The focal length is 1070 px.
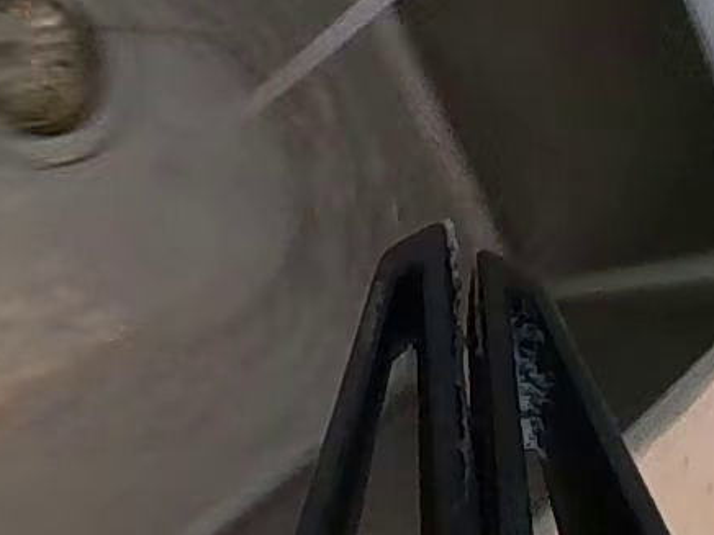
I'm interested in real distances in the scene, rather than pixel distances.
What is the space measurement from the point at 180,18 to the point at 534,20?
0.207 m

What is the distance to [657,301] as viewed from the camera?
628mm

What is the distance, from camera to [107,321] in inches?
21.68

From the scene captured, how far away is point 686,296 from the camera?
613 mm

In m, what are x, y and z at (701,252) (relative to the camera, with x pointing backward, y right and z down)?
(-0.620, 0.200, -0.008)

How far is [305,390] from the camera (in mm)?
619

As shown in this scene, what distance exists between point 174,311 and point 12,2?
18.2cm

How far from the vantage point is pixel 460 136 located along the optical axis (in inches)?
27.55

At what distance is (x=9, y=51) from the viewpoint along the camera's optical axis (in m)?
0.551

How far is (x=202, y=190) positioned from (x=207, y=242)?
31mm

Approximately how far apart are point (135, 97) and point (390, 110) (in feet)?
0.615

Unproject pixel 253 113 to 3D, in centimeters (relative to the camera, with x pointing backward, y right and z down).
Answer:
(-64.2, -6.2, -9.2)

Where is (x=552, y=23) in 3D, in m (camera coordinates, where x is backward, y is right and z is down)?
(-0.626, 0.114, -0.141)

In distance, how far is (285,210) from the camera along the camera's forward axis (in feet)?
2.101

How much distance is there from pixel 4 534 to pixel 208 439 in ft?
0.400

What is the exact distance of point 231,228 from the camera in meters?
0.612

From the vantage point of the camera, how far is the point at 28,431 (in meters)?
0.510
